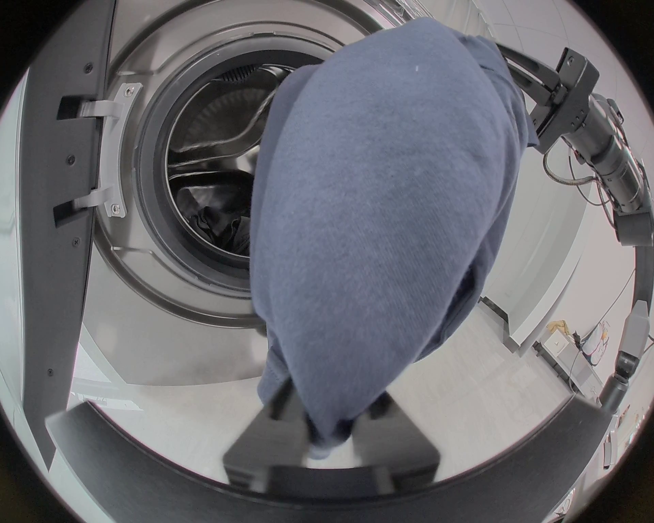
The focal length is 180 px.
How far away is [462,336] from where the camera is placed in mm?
983

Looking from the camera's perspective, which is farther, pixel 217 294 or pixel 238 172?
pixel 238 172

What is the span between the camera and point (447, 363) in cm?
69.6

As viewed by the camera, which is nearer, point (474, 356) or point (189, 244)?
point (189, 244)

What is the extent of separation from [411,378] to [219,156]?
3.070 feet

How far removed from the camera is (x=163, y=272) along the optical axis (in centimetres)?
17.2

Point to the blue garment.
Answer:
[382, 211]

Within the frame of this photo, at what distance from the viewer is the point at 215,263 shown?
0.235m

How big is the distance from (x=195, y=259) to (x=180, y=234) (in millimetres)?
44

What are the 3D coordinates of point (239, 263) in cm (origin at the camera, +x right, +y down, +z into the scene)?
(-14.7, 0.2, 27.8)

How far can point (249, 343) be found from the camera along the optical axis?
30.4 cm

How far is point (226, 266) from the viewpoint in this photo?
9.89 inches

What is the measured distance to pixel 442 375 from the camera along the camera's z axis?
0.614m

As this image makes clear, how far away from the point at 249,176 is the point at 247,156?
51 mm

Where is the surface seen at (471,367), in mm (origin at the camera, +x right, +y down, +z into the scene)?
(793, 584, 707)

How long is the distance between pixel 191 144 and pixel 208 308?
0.382 m

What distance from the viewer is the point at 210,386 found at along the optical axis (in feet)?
1.050

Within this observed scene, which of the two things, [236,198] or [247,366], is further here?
[236,198]
